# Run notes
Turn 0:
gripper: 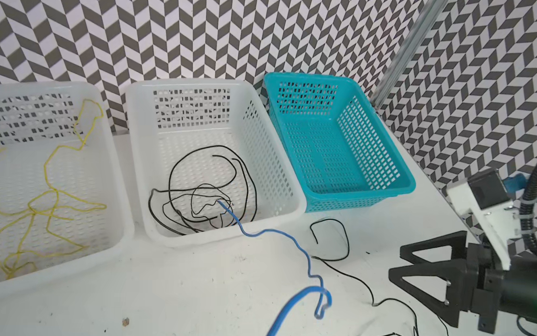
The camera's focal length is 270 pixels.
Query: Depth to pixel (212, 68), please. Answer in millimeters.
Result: The range from the camera to pixel (212, 68) is 631 millimetres.
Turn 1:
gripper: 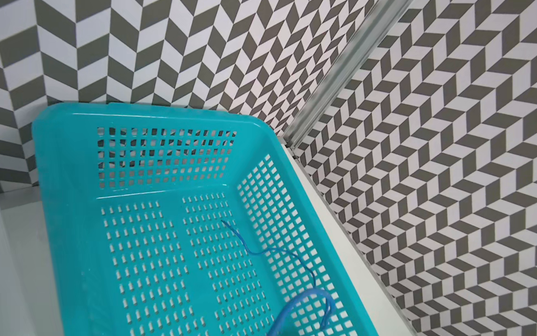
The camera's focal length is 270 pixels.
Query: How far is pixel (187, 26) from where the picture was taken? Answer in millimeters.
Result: Pixel (187, 26) appears at a camera distance of 274 millimetres.
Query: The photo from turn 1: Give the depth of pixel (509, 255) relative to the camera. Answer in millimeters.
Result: The distance between the lens and pixel (509, 255) is 421 millimetres.
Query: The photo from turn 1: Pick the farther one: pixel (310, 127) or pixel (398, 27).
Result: Of pixel (310, 127) and pixel (398, 27), the one sitting further away is pixel (310, 127).
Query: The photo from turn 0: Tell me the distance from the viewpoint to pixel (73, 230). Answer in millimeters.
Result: The depth of pixel (73, 230) is 445 millimetres.
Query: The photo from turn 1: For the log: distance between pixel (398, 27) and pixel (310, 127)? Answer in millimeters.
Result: The Euclidean distance from pixel (398, 27) to pixel (310, 127) measures 220 millimetres.
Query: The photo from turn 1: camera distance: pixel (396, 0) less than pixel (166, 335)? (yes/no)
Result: No.
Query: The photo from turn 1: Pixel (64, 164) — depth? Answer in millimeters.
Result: The z-distance from the camera to pixel (64, 164) is 248 millimetres.
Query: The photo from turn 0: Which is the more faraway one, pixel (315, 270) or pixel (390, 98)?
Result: Of the two, pixel (315, 270) and pixel (390, 98), the farther is pixel (390, 98).
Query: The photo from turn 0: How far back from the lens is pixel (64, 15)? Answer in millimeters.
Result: Pixel (64, 15) appears at a camera distance of 467 millimetres.
